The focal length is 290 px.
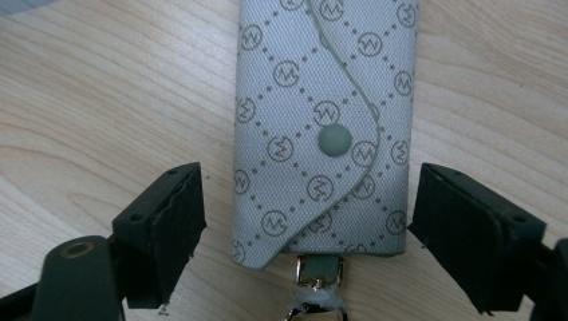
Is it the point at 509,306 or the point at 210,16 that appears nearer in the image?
the point at 509,306

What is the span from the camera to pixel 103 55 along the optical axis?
0.385 ft

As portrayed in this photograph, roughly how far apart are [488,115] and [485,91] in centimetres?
1.0

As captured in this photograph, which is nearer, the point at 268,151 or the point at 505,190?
the point at 268,151

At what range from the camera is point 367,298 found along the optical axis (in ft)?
0.40

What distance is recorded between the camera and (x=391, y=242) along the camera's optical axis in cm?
10.1

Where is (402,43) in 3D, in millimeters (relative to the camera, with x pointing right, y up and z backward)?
(42, 41, -102)

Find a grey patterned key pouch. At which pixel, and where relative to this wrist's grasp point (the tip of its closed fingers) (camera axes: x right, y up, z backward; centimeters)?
[324, 126], offset (0.4, 1.7, 1.8)

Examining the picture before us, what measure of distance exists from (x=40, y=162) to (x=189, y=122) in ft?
0.21

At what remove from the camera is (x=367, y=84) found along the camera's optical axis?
0.10 meters

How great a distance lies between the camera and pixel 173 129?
0.389 feet

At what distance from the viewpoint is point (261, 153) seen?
0.313ft

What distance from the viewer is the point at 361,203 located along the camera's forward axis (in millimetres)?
99

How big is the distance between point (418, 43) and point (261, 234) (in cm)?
9.8

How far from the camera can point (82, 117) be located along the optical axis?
118 mm

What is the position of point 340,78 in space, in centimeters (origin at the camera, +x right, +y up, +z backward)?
(1.8, 2.6, -9.3)

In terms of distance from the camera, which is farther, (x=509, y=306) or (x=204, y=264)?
(x=204, y=264)

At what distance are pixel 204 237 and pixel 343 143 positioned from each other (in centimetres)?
6.9
